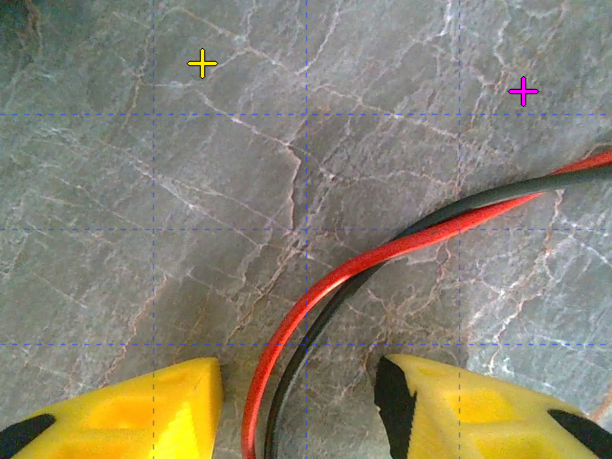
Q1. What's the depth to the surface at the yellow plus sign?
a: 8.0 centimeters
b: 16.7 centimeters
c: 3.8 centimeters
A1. a

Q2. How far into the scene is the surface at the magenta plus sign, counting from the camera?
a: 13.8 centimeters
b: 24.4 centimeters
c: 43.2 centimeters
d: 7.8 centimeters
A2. d

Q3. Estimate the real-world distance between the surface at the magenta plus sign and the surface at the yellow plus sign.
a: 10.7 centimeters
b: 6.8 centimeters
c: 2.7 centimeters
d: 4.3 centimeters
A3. b

